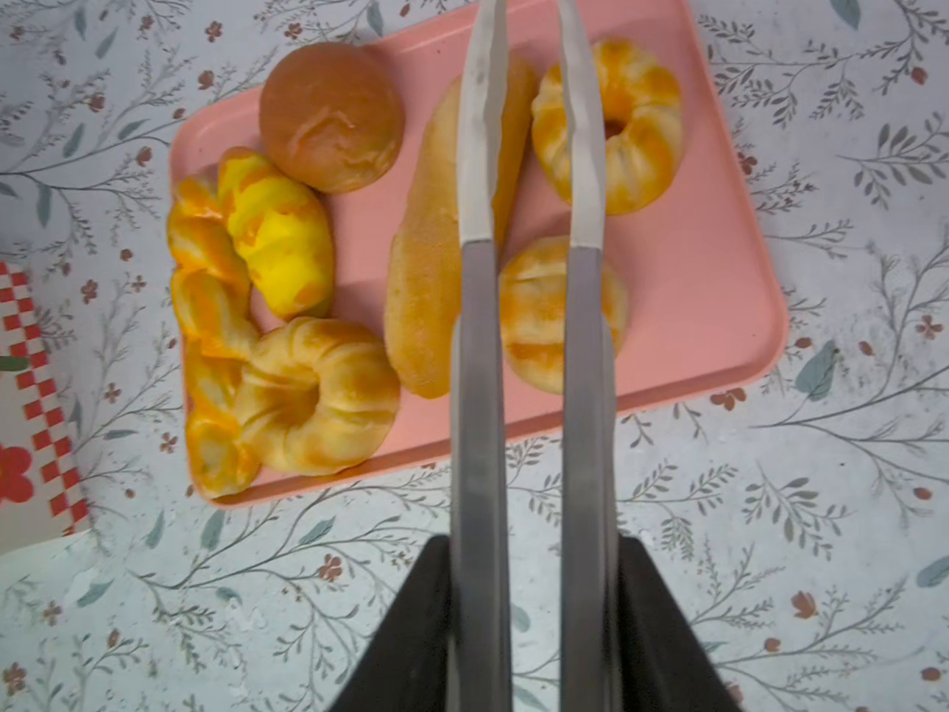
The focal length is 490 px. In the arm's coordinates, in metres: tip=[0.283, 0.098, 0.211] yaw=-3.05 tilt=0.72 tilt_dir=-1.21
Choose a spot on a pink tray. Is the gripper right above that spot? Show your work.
Pink tray: at (685, 250)
Where the gripper would land: (531, 564)
Offset right in the picture ≈ 0.047 m
Offset up in the picture ≈ 0.109 m
Picture right, in the arm's axes = (cos(yaw), sin(yaw)) = (cos(-3.05), sin(-3.05)) = (-0.996, -0.091)
Picture up, in the arm's axes = (-sin(yaw), cos(yaw)) = (0.091, -0.996)
Move = offset right · picture right + offset up · picture up = 0.047 · (-0.996, -0.091) + 0.109 · (0.091, -0.996) = (-0.037, -0.113) m
New position = tip + move = (0.283, 0.098) + (-0.037, -0.113) = (0.246, -0.015) m
Distance to move = √((-0.037)² + (-0.113)²) = 0.119 m
Lined up (within 0.02 m)? 0.119 ≥ 0.02, so no
